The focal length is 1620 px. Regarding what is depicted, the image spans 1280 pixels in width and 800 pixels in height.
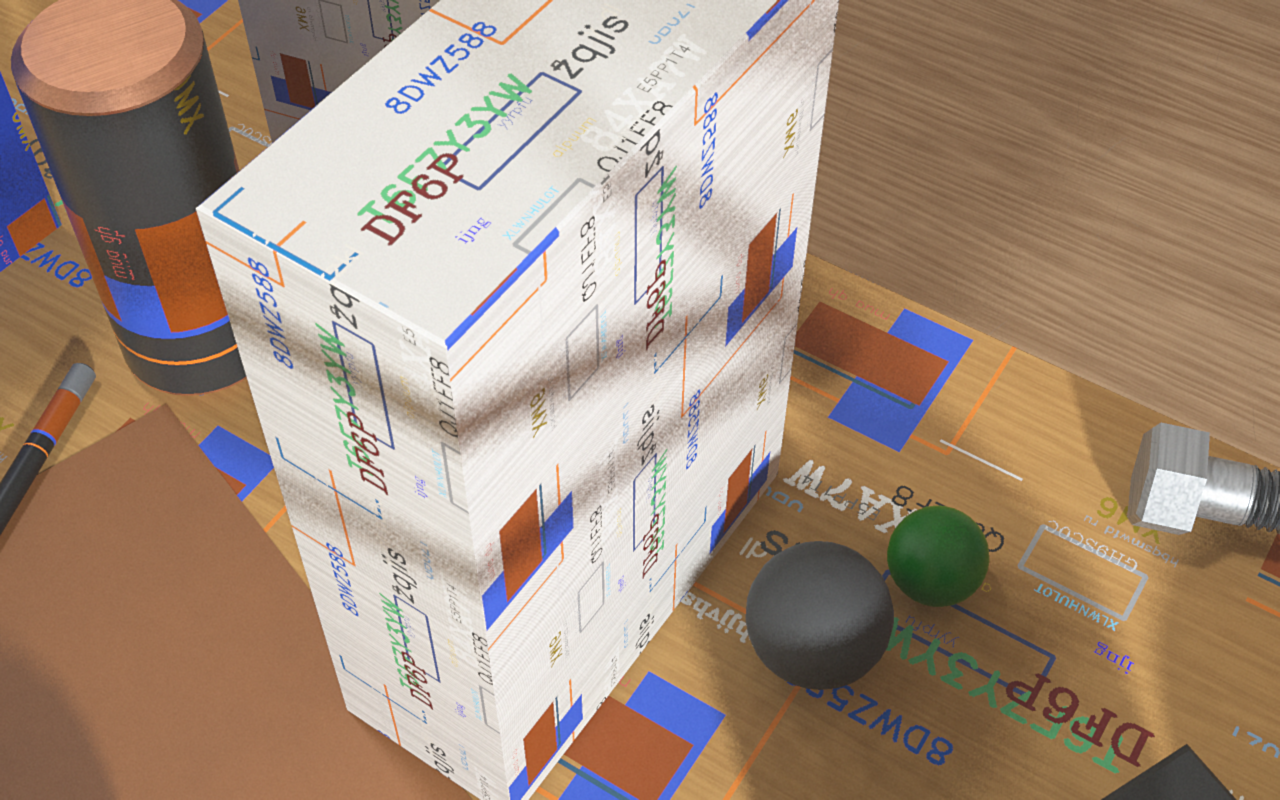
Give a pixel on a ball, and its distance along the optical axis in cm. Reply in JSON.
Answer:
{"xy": [819, 615], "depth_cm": 45.0}

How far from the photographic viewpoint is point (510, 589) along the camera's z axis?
0.370 meters

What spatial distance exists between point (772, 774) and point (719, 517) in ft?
0.255

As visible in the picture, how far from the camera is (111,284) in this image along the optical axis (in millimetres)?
501

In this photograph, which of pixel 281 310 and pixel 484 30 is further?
pixel 484 30

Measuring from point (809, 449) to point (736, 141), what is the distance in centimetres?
19.2

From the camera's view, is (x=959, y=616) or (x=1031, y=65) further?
(x=1031, y=65)

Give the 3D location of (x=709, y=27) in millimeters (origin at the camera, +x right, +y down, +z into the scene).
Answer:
(15, -78, 339)

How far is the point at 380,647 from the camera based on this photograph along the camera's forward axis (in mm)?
419

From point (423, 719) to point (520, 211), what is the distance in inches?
7.21

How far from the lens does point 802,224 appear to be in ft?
1.403

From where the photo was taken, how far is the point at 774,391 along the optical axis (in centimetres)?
47.8

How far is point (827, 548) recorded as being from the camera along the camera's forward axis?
1.523 ft

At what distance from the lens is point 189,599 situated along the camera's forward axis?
1.632 feet

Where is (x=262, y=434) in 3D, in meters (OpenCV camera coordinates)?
(-0.125, 0.011, 0.536)

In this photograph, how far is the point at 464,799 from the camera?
459 mm

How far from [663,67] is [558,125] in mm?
27
